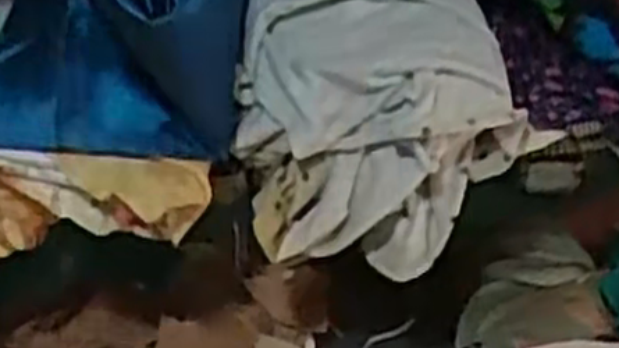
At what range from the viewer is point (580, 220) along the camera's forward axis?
107.4 cm

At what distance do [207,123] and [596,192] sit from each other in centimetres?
52.1

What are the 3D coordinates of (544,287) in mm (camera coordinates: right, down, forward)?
(203, 98, 922)

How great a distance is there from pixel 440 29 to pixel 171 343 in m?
0.37

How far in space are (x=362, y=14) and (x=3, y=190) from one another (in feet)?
0.91

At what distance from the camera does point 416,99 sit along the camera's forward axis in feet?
2.27

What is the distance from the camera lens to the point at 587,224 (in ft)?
3.52

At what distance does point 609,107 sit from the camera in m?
0.72

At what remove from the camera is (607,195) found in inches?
42.84

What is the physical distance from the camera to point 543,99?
734 millimetres

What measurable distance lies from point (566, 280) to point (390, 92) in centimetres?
32.3

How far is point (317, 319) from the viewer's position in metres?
0.91

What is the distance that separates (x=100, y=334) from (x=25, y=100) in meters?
0.32

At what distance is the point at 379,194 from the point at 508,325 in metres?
0.26

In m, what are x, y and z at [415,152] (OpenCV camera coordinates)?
(0.069, -0.014, 0.694)

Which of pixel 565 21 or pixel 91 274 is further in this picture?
pixel 91 274

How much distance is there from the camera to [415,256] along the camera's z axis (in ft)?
2.43

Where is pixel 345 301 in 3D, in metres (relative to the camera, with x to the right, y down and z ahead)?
(0.031, 0.110, 0.919)

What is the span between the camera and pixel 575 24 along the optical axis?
745 mm

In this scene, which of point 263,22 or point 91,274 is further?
point 91,274

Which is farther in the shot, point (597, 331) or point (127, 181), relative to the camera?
point (597, 331)
